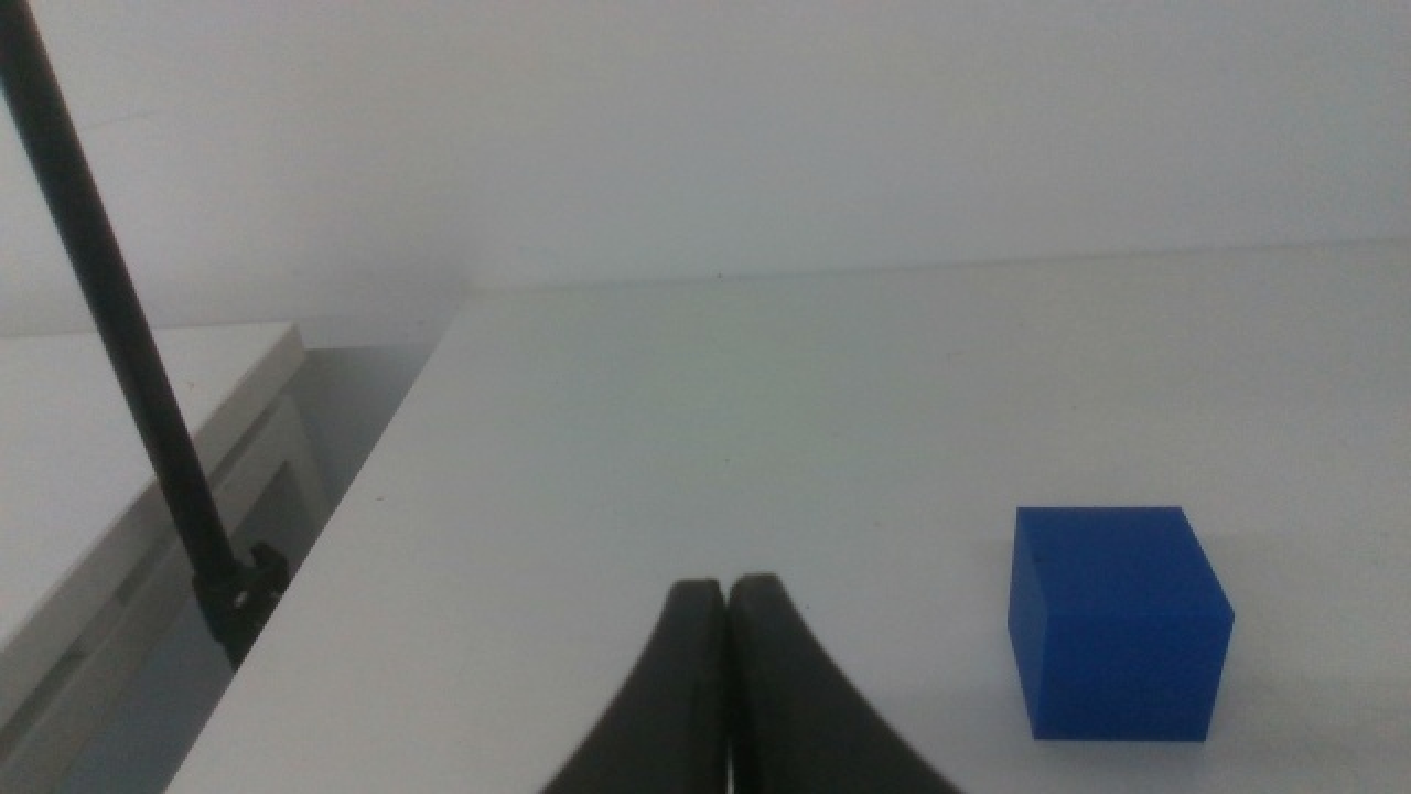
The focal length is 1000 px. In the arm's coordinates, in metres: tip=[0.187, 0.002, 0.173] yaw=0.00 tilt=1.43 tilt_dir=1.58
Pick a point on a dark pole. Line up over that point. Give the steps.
Dark pole: at (133, 356)
Spot straight below the gripper: below the image
Gap right in the image ≈ -0.242 m
Gap up in the image ≈ 0.277 m
Image right, in the arm's axes = (cos(yaw), sin(yaw)) = (cos(0.00), sin(0.00)) = (1.000, 0.000)
Image up, in the arm's axes = (-sin(yaw), cos(yaw)) = (0.000, 1.000)
Move = gap right · image right + gap up · image up = -0.242 · (1.000, 0.000) + 0.277 · (0.000, 1.000) = (-0.242, 0.277) m
Target = tip + move = (0.187, 0.002) + (-0.242, 0.277) = (-0.055, 0.279) m
Distance to move = √((-0.242)² + 0.277²) = 0.368 m
Lined up before moving (within 0.02 m)? 0.368 ≥ 0.02, so no
